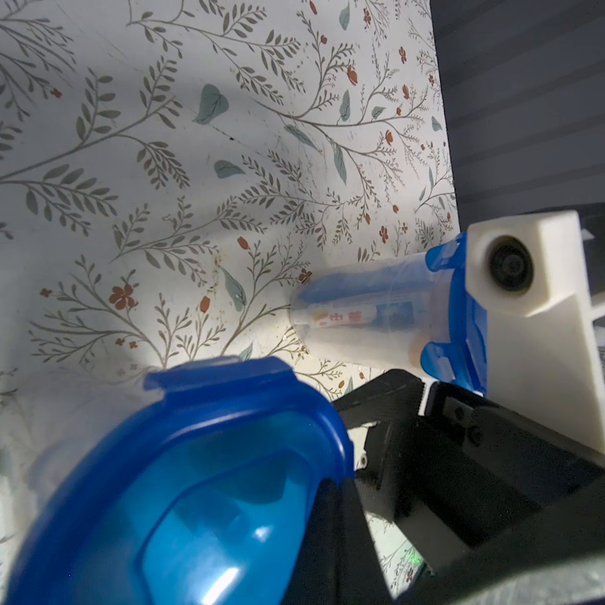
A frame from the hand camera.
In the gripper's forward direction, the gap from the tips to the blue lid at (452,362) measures 8.7 cm.
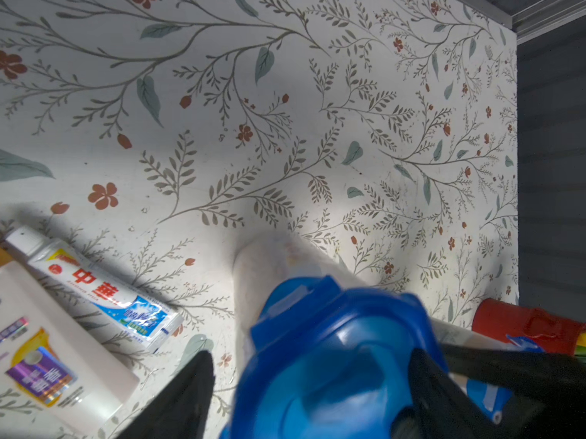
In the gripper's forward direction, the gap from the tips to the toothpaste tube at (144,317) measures 6.8 cm.
